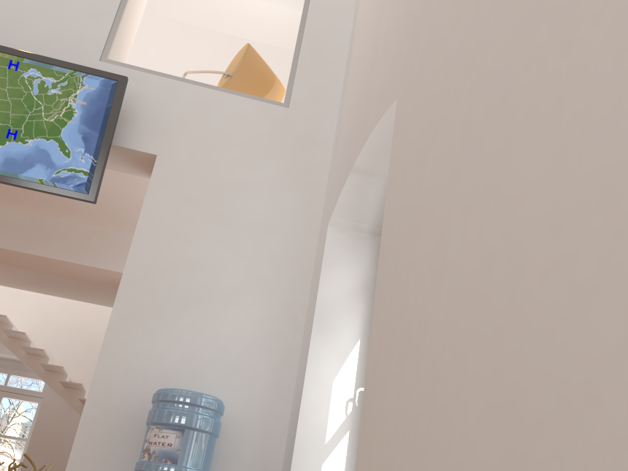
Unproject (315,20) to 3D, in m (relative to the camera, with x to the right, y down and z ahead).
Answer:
(0.01, -1.62, 4.90)

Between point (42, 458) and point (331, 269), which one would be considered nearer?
point (331, 269)

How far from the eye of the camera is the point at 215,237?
4044 millimetres

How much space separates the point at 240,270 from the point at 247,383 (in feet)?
2.27

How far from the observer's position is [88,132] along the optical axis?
156 inches

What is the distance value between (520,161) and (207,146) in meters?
3.18

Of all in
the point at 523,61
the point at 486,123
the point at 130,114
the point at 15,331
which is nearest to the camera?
the point at 523,61

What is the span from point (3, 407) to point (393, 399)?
36.5ft

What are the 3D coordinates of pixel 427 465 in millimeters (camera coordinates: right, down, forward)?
(262, 531, 1483)

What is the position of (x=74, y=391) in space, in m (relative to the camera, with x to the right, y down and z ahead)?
(-3.28, 2.13, 8.90)

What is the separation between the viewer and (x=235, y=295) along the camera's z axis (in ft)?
12.9

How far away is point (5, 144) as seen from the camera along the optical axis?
3880 millimetres

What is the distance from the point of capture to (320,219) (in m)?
4.24

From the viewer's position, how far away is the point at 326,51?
4802mm

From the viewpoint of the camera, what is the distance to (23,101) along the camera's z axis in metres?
3.93

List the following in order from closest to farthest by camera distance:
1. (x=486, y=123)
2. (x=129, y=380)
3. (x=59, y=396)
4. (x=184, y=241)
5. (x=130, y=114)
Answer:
(x=486, y=123)
(x=129, y=380)
(x=184, y=241)
(x=130, y=114)
(x=59, y=396)

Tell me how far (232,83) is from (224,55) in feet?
0.78

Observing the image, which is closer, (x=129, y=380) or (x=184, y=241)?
(x=129, y=380)

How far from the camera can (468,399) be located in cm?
134

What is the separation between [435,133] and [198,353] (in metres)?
2.24

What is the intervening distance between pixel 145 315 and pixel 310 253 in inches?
42.6

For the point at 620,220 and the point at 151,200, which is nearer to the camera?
the point at 620,220

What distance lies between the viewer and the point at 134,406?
3.55 m
